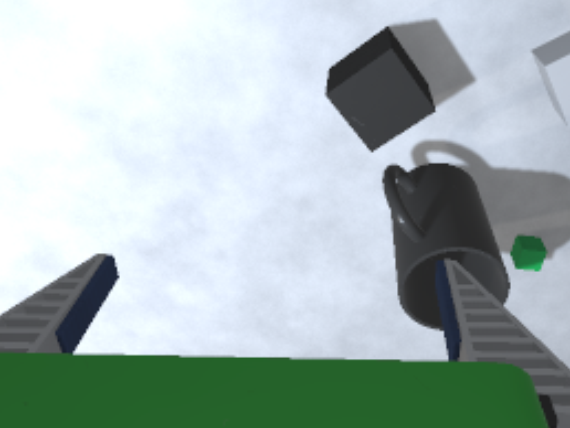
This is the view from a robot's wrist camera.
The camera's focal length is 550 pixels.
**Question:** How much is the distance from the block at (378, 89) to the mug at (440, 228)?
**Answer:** 10 centimeters

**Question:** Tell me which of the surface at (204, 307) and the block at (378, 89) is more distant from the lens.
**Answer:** the surface at (204, 307)

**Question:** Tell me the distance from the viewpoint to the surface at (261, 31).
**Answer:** 39 centimeters

